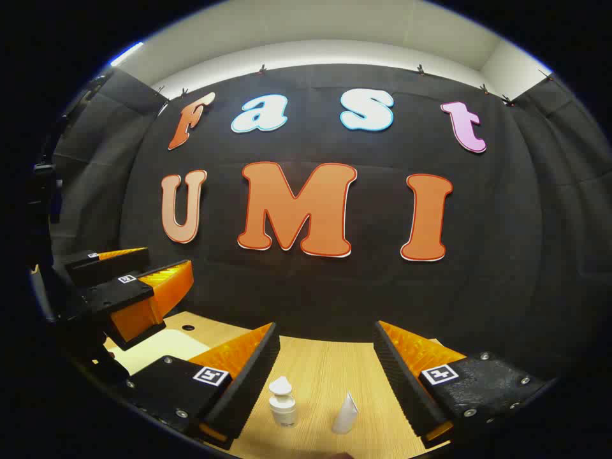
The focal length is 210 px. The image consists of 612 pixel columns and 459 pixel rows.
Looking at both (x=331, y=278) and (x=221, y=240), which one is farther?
(x=221, y=240)

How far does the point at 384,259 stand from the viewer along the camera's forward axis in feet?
1.913

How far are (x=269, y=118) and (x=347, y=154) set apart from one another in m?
0.346

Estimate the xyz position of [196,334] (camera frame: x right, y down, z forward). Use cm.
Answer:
(-42.3, 43.8, 59.1)

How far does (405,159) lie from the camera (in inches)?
22.27

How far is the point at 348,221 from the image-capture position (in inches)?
23.60

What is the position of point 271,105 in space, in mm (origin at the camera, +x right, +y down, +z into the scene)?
(-146, -557, 663)

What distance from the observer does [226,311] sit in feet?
2.310

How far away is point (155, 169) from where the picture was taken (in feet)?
2.503

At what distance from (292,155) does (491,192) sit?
0.734 meters

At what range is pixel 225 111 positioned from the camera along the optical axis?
0.699 m

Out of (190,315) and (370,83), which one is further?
(190,315)

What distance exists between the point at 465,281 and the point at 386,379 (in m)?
0.455

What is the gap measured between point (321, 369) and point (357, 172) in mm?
689

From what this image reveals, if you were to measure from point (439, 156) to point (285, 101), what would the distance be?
0.618 meters

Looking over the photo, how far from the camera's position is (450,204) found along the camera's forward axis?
537 millimetres

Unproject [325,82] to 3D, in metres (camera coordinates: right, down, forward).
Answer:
(0.061, -0.679, 0.621)

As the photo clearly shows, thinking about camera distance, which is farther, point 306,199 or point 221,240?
point 221,240

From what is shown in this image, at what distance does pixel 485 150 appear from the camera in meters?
0.487

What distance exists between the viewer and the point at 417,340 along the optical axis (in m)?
0.096

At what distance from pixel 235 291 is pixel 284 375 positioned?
1.253 feet
